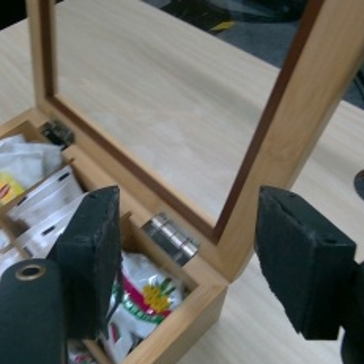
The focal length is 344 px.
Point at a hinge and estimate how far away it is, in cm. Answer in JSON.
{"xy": [169, 235], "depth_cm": 22.4}
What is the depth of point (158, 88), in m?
0.204
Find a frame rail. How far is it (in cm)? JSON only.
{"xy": [288, 134], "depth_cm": 14.0}
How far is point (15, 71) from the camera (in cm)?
46.7
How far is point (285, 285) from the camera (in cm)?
7.9
